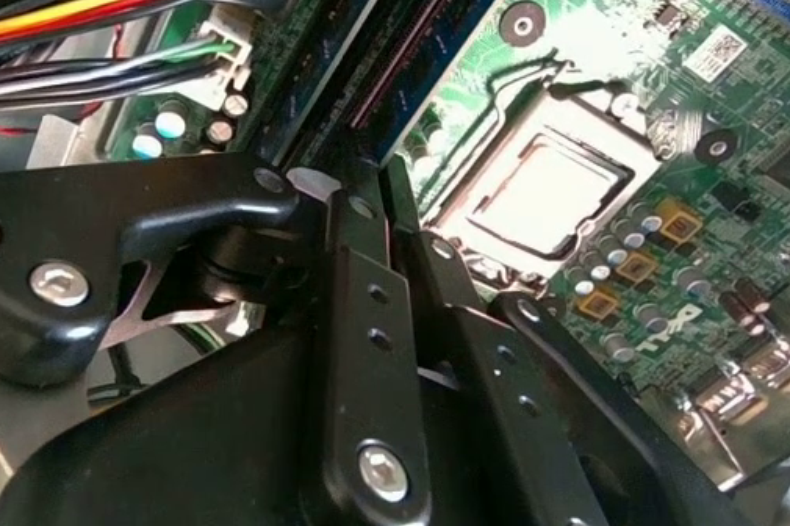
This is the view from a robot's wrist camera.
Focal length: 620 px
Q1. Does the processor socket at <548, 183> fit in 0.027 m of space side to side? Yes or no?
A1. No

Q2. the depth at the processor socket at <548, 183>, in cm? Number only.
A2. 18.1

